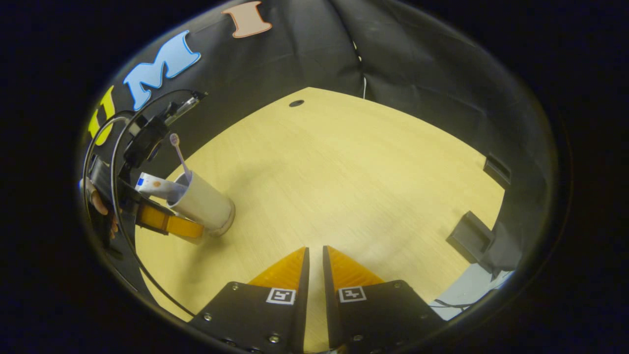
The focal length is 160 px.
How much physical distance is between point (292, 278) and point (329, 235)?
0.12m

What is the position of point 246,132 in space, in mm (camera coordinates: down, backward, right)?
(-180, -463, -227)

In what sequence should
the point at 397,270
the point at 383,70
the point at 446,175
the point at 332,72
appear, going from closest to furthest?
1. the point at 397,270
2. the point at 446,175
3. the point at 383,70
4. the point at 332,72

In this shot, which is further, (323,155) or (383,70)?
(383,70)

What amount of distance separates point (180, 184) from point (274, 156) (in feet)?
0.70

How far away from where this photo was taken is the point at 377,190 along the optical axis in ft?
0.74

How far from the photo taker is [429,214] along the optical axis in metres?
0.18

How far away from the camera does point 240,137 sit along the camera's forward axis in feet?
1.50

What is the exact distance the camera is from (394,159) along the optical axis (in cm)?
24.8

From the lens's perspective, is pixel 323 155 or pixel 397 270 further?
pixel 323 155

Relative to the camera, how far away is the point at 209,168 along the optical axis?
15.94 inches

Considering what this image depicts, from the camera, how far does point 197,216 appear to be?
0.19m

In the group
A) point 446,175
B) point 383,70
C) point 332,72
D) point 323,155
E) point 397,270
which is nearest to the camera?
point 397,270

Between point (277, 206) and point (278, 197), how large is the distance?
1.9 cm

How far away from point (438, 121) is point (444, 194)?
379 mm

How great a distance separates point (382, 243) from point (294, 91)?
68.3 cm

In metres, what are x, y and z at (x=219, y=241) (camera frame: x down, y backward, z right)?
(0.131, -0.242, -0.183)

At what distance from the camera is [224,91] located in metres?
0.42

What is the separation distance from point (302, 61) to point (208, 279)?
82.6 centimetres

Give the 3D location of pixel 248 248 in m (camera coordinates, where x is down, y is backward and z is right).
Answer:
(0.126, -0.223, -0.110)

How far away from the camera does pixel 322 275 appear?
0.17 metres

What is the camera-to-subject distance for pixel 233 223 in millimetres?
261
